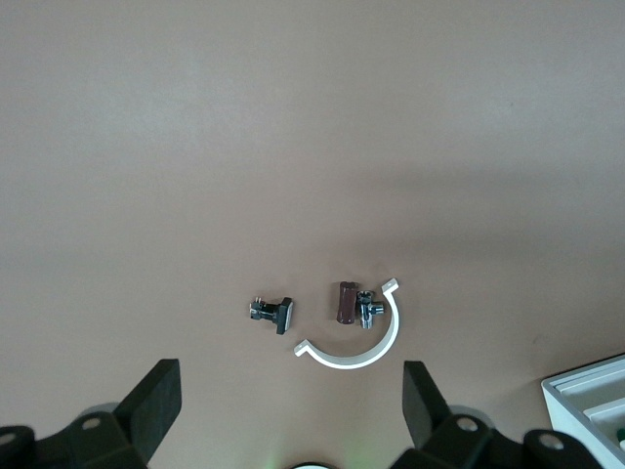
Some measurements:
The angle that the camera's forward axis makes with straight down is 14 degrees.
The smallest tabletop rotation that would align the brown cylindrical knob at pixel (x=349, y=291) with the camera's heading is 8 degrees.
